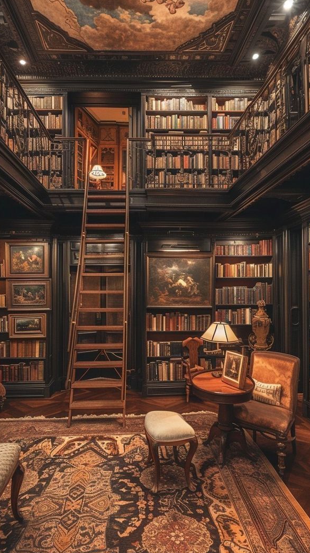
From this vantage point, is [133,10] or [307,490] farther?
[133,10]

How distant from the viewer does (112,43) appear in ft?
14.7

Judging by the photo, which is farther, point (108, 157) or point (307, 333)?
point (108, 157)

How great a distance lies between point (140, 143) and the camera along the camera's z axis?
205 inches

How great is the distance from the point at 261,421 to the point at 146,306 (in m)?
2.50

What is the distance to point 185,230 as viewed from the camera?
4.84 meters

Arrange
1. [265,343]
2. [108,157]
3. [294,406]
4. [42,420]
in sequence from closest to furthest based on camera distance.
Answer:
[294,406]
[42,420]
[265,343]
[108,157]

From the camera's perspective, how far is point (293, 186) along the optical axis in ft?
11.5

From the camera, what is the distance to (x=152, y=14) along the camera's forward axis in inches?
159

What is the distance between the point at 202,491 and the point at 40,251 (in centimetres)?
386

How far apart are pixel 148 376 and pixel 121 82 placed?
4986 mm

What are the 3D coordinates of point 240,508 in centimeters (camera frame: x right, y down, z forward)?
(61, 167, 213)

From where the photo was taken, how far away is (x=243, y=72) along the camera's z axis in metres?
5.08

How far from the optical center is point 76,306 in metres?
3.67

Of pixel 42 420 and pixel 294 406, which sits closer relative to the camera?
pixel 294 406

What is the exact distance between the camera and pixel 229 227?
4852 mm

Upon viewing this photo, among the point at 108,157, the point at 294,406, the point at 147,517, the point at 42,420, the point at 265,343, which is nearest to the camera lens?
the point at 147,517

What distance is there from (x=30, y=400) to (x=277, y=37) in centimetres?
658

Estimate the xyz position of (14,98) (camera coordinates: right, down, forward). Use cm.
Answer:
(-180, -228, 371)

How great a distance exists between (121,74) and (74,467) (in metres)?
5.73

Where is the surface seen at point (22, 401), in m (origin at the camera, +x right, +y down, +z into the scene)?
(-1.97, 1.86, 4.32)

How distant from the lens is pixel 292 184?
11.4 ft

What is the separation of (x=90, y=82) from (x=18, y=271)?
11.4 feet
